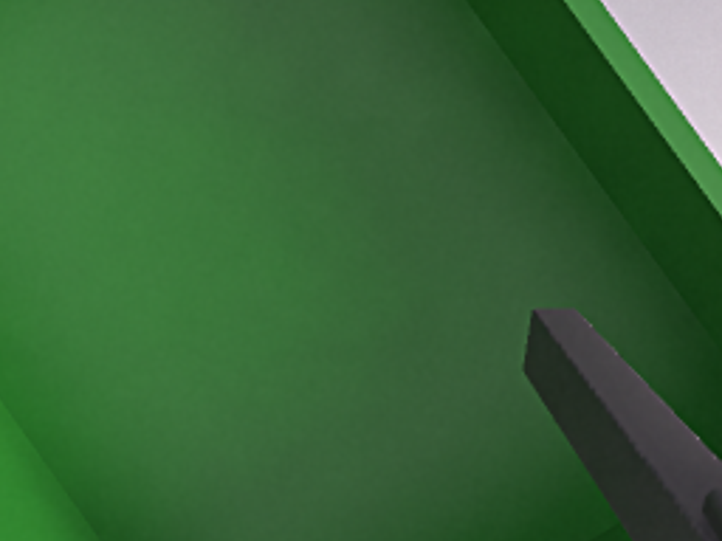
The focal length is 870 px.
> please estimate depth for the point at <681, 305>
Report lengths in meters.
~0.281 m
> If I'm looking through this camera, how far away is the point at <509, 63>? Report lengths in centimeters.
~26.5 cm
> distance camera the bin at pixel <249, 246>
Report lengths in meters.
~0.265 m
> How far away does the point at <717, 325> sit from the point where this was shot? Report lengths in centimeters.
~27.0 cm
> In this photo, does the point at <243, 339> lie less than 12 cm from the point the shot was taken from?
No
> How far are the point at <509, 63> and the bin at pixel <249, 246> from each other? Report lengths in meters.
~0.093 m
